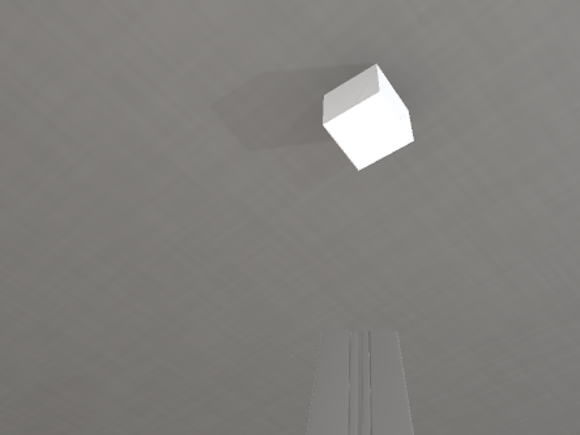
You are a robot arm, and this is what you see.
- What's the camera depth reading for the cube at (367, 118) (millimetres)? A rough figure will do. Leave out the unit.
= 181
- How far away does the surface at (495, 35) sit from the point where this was shot (millimetres)? A rough figure will do. Leave out the unit.
= 183
- Quick one: depth of the surface at (387, 55) (millimetres)? A rough figure will do. Leave out the unit.
= 190
- depth check: the surface at (148, 263) beyond the surface at (51, 353)? Write 1 for yes and 0 for no.
= 0
- At what distance from the camera does the surface at (201, 196) appear (millimetres)? A rough figure will do. Leave out the unit.
= 231
- Distance from camera to the surface at (567, 196): does it exceed 100 mm? Write 1 for yes and 0 for no.
= 1
- What distance separates the surface at (294, 238) from the camera (millimetres)? A rough figure will do. Leave out the unit.
= 241
- I'm wondering how far the cube at (367, 118) is from the surface at (567, 196). (in millimetres) A rough figure will do. Leave out the unit.
= 92
